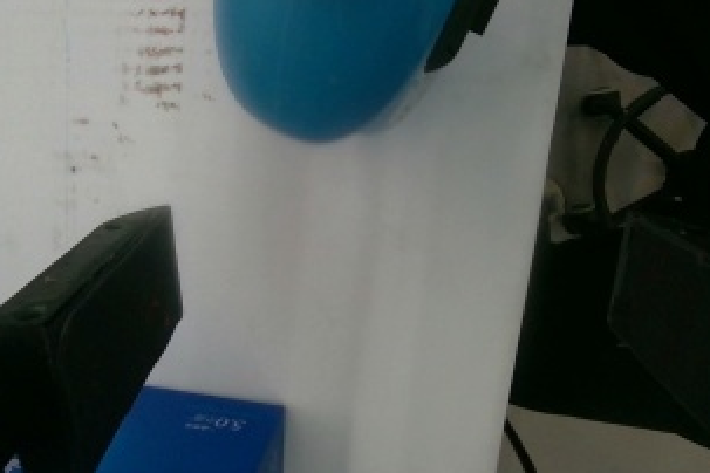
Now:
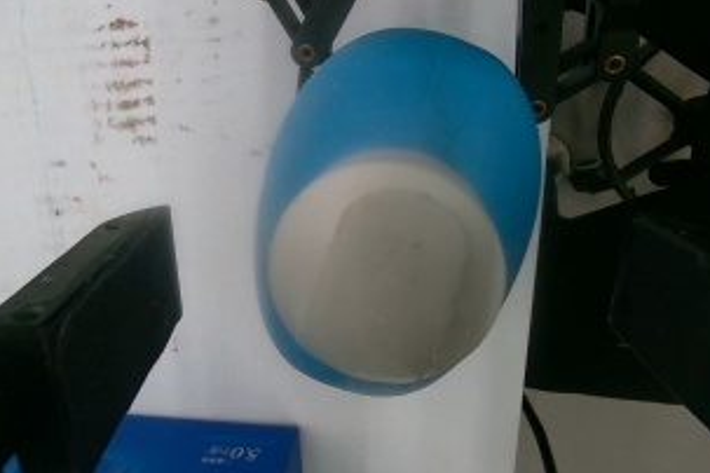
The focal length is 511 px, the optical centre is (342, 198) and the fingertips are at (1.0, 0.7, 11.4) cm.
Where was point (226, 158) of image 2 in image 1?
[242, 128]
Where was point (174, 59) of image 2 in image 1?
[206, 31]
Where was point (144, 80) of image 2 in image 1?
[175, 48]
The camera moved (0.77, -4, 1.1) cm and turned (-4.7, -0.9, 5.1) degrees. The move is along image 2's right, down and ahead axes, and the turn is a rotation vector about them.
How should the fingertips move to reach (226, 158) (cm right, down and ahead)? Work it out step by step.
Same point in image 1: (242, 128)
Lens distortion: small
Without the rotation = (242, 128) rotated by (4.7, 0.9, -5.1) degrees = (241, 94)
Parallax in y = 94 - 158 = -64 px
Pixels from centre = 94 - 198 = -104 px
Depth = (focal length × move down - pixels from centre × move ahead) / parallax = (511 × (-4) - (-104) × 1.1) / (-64) = (-2044 - (-114.4)) / (-64) = -1929.6 / (-64) = 30.1 cm
Right of the camera = (x - centre x) × depth / focal length = (226 - 342) × 30.1 / 511 = -6.8 cm
Down from the camera = (y - centre y) × depth / focal length = (158 - 198) × 30.1 / 511 = -2.4 cm
From the fingertips = (right, down, depth) - fingertips = (-6.8, -2.4, 30.1) - (1.0, 0.7, 11.4) = (-7.8, -3.1, 18.7) cm
Between the fingers? no
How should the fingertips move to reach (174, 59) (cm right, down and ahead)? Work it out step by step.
Same point in image 1: (206, 31)
Lens distortion: small
Without the rotation = (206, 31) rotated by (4.7, 0.9, -5.1) degrees = (194, -3)
Parallax in y = -3 - 59 = -62 px
Pixels from centre = -3 - 198 = -201 px
Depth = (focal length × move down - pixels from centre × move ahead) / parallax = (511 × (-4) - (-201) × 1.1) / (-62) = (-2044 - (-221.1)) / (-62) = -1822.9 / (-62) = 29.4 cm
Right of the camera = (x - centre x) × depth / focal length = (174 - 342) × 29.4 / 511 = -9.7 cm
Down from the camera = (y - centre y) × depth / focal length = (59 - 198) × 29.4 / 511 = -8.0 cm
From the fingertips = (right, down, depth) - fingertips = (-9.7, -8.0, 29.4) - (1.0, 0.7, 11.4) = (-10.7, -8.7, 18.0) cm
Between the fingers? no
